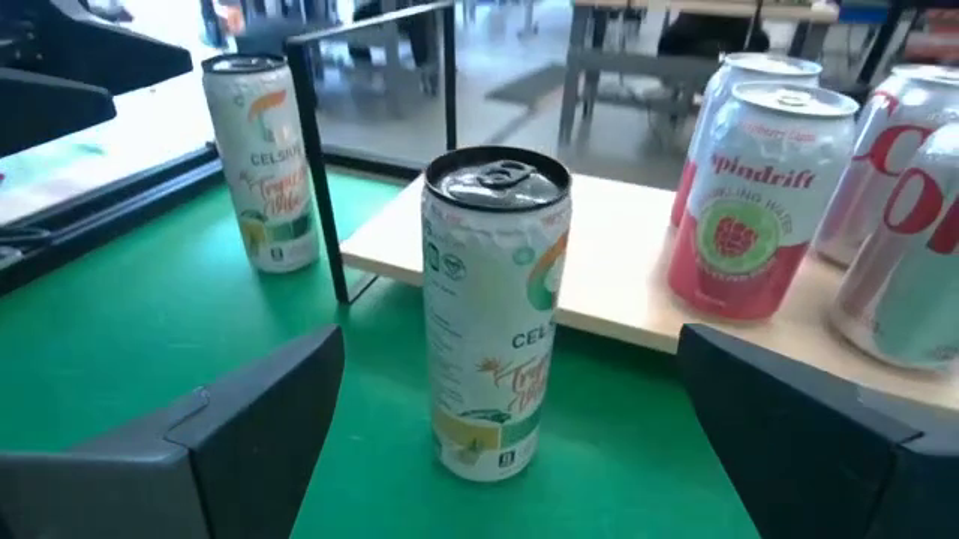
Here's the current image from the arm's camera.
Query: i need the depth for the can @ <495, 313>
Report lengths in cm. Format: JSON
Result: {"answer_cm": 18.0}
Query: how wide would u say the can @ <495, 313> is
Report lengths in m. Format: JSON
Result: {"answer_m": 0.051}
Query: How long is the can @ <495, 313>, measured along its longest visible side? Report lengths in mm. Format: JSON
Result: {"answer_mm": 161}
